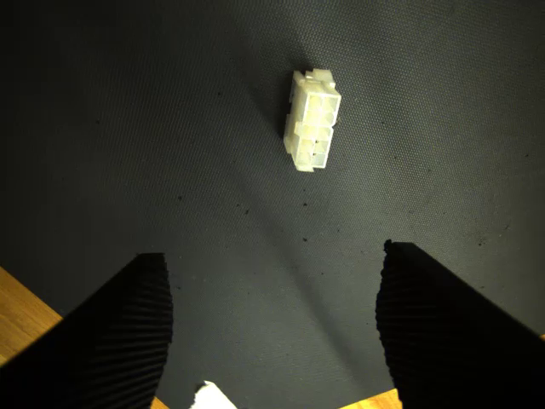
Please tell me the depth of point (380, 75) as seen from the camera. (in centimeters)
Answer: 17.4 centimeters
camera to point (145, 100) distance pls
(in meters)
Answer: 0.171 meters
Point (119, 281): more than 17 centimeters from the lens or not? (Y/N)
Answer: N
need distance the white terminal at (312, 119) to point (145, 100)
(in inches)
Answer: 2.2 inches
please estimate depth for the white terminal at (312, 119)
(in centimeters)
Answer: 16.3 centimeters
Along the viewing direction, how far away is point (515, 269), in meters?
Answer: 0.227 meters
